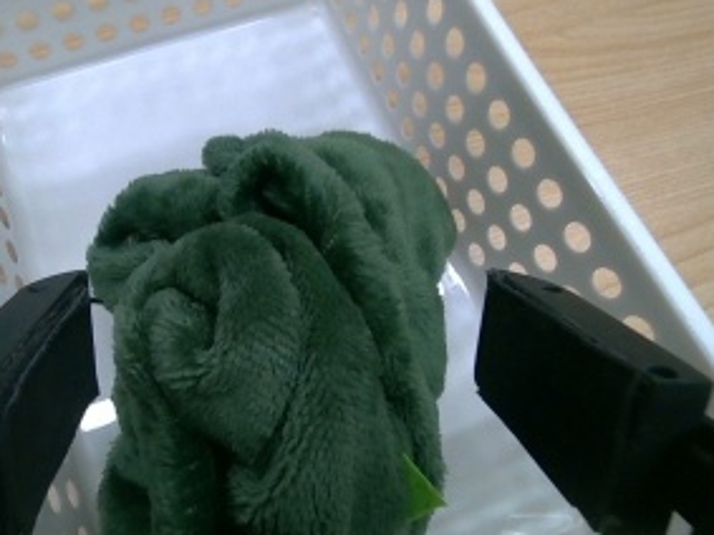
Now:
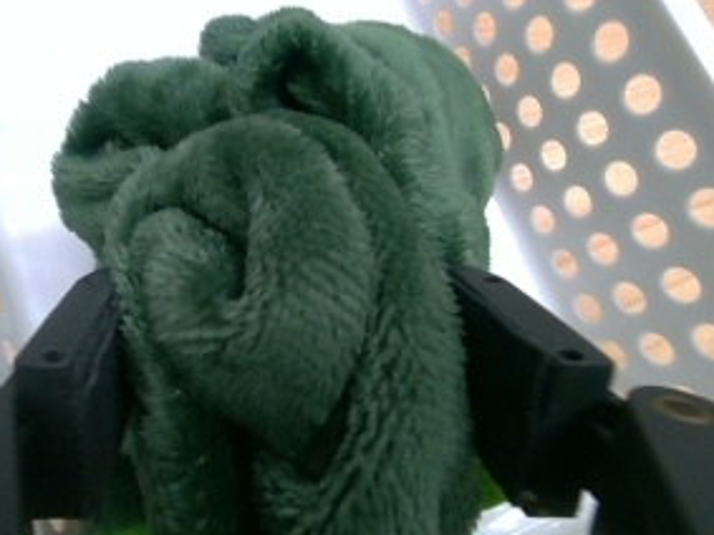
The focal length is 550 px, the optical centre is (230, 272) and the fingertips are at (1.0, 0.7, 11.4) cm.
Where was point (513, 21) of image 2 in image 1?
[456, 131]
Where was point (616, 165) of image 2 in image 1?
[540, 247]
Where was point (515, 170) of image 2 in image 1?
[471, 248]
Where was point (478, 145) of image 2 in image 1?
[429, 228]
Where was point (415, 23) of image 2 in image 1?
[384, 127]
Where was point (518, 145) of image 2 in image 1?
[470, 227]
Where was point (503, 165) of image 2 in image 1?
[457, 244]
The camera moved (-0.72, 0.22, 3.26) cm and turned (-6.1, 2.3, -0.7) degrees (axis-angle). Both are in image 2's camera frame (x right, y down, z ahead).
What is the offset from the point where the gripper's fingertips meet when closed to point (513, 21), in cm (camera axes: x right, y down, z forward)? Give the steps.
Same point in image 1: (456, 131)
Lens distortion: small
Corrected for the turn = (456, 131) rotated by (6.1, -2.3, 0.7) degrees = (440, 72)
Shift in x = 440 - 513 = -73 px
Pixels from centre = 440 - 230 = 210 px
Depth = (focal length * move right - pixels from centre * move ahead) / shift = (550 * (-0.72) - 210 * 3.26) / (-73) = (-396 - 684.6) / (-73) = -1080.6 / (-73) = 14.8 cm
Right of the camera ~ 7.7 cm
Down from the camera ~ -6.9 cm
Offset = (right, down, depth) - fingertips = (7.7, -6.9, 14.8) - (1.0, 0.7, 11.4) = (6.7, -7.6, 3.4) cm
Between the fingers? no
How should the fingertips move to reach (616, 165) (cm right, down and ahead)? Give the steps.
Same point in image 1: (540, 247)
Lens distortion: small
Corrected for the turn = (540, 247) rotated by (6.1, -2.3, 0.7) degrees = (515, 193)
Shift in x = 515 - 616 = -101 px
Pixels from centre = 515 - 230 = 285 px
Depth = (focal length * move right - pixels from centre * move ahead) / shift = (550 * (-0.72) - 285 * 3.26) / (-101) = (-396 - 929.1) / (-101) = -1325.1 / (-101) = 13.1 cm
Right of the camera = (x - centre x) * depth / focal length = (616 - 230) * 13.1 / 550 = 9.2 cm
Down from the camera = (y - centre y) * depth / focal length = (165 - 272) * 13.1 / 550 = -2.5 cm
Offset = (right, down, depth) - fingertips = (9.2, -2.5, 13.1) - (1.0, 0.7, 11.4) = (8.2, -3.2, 1.7) cm
Between the fingers? no
